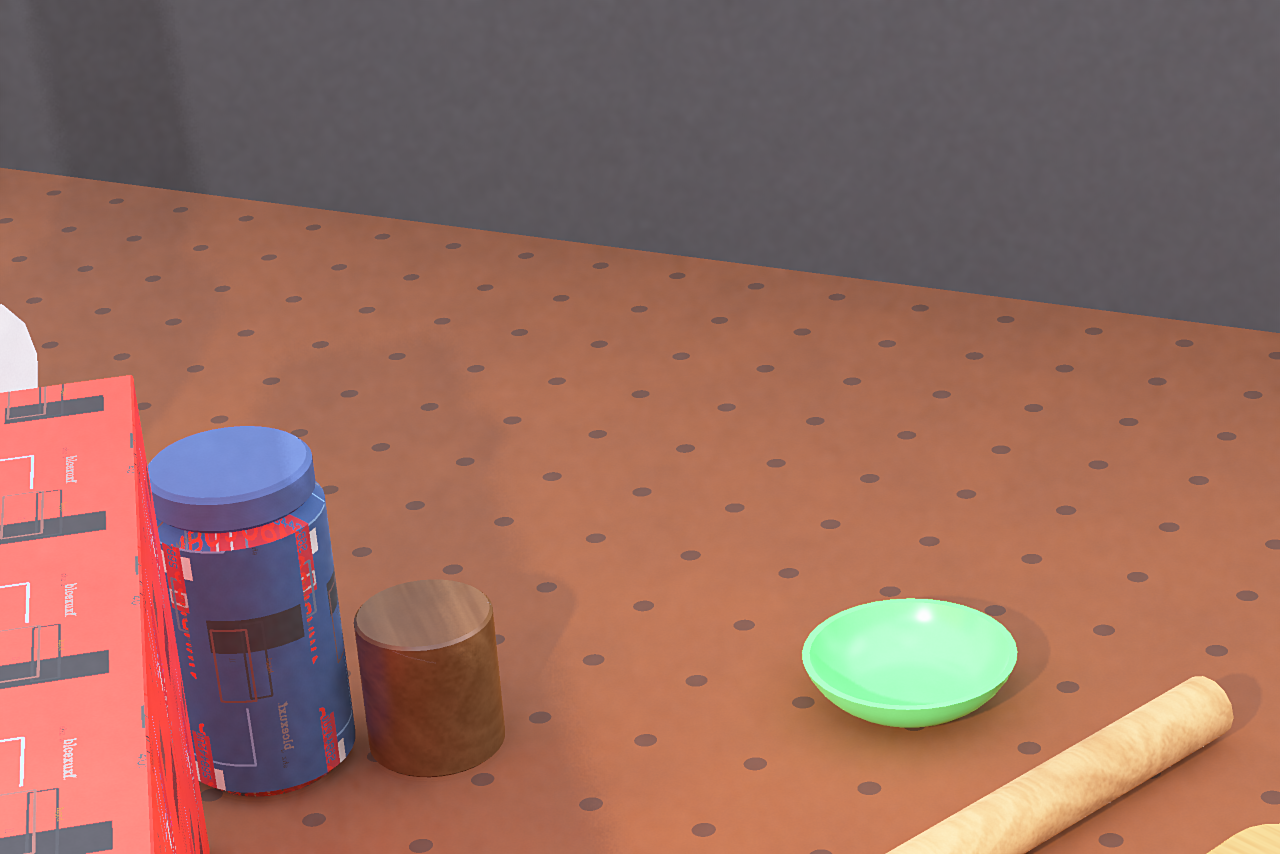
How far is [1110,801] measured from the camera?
3.305 ft

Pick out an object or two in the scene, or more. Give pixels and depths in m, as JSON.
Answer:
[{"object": "jar", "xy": [253, 608], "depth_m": 1.013}]

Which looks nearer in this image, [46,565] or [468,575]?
[46,565]

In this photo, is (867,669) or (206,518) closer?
(206,518)

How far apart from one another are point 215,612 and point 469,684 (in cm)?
10.4

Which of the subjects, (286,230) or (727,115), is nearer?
(727,115)

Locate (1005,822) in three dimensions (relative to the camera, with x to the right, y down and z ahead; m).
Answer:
(0.132, 0.142, 0.970)

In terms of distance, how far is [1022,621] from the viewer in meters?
1.139

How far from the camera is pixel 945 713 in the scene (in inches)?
41.20

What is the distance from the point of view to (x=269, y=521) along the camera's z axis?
3.297 ft

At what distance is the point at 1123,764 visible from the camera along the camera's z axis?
3.291 feet

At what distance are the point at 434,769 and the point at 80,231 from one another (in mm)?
664

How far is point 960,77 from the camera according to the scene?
55.07 inches

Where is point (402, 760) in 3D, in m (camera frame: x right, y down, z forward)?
(-0.093, 0.131, 1.059)

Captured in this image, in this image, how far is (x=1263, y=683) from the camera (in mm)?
1083

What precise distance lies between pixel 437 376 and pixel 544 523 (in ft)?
0.588

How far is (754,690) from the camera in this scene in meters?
1.103

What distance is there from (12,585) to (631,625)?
1.305ft
